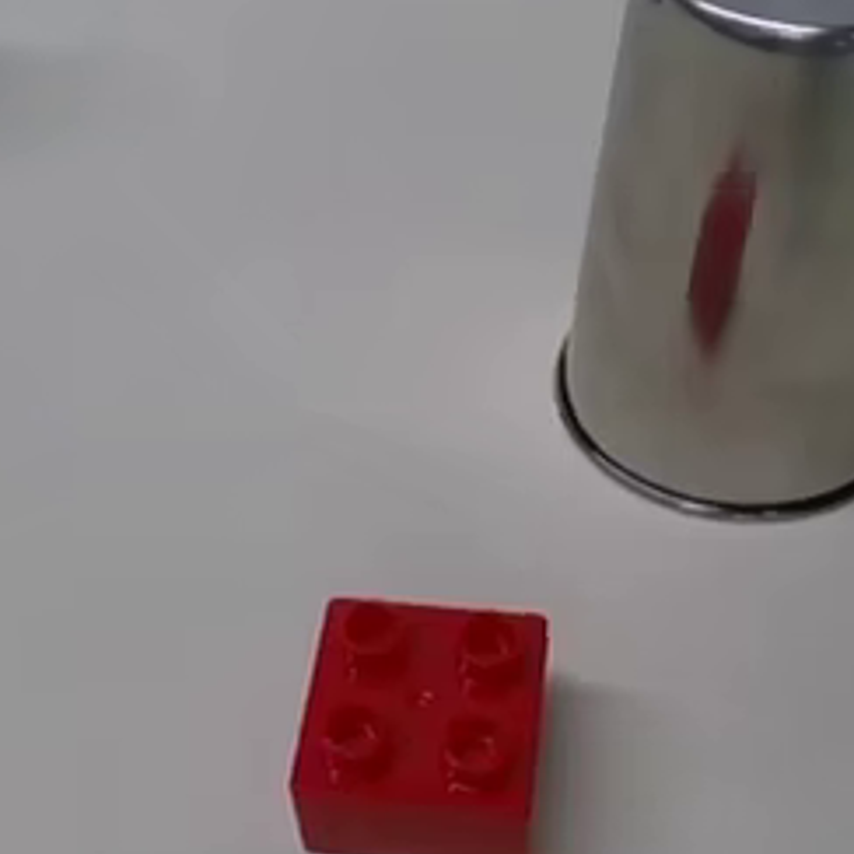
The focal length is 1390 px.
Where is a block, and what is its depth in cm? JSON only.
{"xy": [425, 740], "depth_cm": 17.4}
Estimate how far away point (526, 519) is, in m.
0.219
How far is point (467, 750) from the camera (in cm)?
17.2
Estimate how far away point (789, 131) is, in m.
0.175
